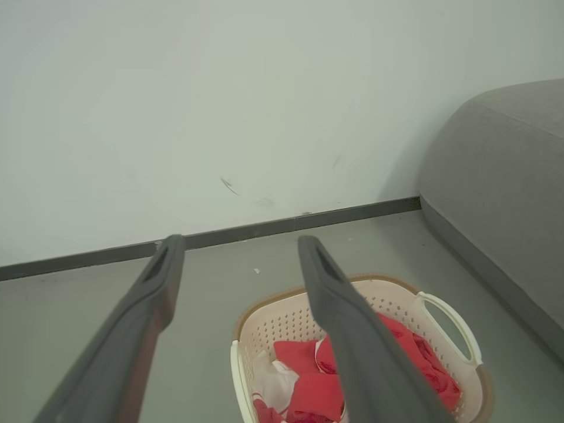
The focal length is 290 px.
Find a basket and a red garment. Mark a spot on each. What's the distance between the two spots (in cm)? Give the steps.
Basket: pixel (277, 321), depth ≈ 44.4 cm
Red garment: pixel (295, 353), depth ≈ 44.1 cm
Difference across the image ≈ 5.7 cm
Depth difference = 44.4 - 44.1 = 0.3 cm
Total distance = sqrt(difference across the image^2 + depth difference^2) = sqrt(5.7^2 + 0.3^2) = 5.7 cm
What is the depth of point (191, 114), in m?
0.546
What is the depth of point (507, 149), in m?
0.438
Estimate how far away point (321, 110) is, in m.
0.575
